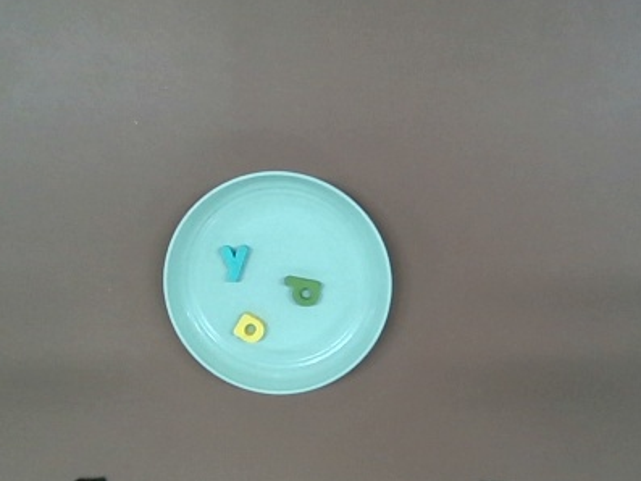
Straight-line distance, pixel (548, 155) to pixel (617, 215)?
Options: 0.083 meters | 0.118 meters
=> 0.083 meters
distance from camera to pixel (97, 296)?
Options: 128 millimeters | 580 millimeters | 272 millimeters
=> 580 millimeters
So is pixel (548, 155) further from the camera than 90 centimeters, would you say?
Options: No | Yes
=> No
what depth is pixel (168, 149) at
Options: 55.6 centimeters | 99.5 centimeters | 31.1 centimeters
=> 55.6 centimeters
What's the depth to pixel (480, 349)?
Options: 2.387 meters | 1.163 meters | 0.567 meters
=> 0.567 meters
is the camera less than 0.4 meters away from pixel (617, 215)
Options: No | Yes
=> No
